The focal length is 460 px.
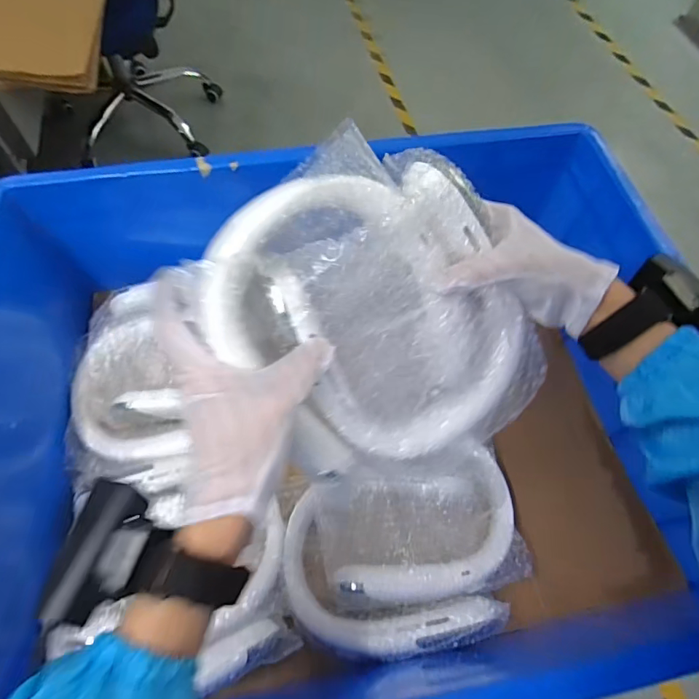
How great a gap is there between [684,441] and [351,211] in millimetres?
264

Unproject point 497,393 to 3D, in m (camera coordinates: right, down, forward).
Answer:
(0.117, 0.035, 0.364)

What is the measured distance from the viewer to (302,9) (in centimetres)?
190.2

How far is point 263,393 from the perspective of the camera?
0.894 feet

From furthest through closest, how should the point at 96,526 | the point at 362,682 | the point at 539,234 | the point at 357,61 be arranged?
the point at 357,61
the point at 362,682
the point at 539,234
the point at 96,526

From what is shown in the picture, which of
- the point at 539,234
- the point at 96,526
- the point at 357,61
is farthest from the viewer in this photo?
the point at 357,61

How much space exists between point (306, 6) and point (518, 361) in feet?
6.921

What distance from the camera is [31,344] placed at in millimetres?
570

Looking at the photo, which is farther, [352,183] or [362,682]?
[362,682]

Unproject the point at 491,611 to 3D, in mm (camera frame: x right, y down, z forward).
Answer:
(134, 247, 433)

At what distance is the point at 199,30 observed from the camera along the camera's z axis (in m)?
1.935

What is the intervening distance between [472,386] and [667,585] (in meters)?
0.389

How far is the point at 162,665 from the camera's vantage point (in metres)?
0.215

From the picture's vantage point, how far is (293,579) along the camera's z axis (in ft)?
1.547

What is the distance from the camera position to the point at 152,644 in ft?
0.712

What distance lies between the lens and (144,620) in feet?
0.726

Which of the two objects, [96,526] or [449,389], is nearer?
[96,526]

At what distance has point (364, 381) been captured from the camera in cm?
34.1

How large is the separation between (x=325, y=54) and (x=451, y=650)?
213.5 cm

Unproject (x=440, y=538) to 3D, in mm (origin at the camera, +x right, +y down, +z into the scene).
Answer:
(97, 200, 488)

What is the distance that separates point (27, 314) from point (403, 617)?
21.56 inches

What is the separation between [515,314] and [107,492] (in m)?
0.302

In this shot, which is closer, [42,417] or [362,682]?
[362,682]
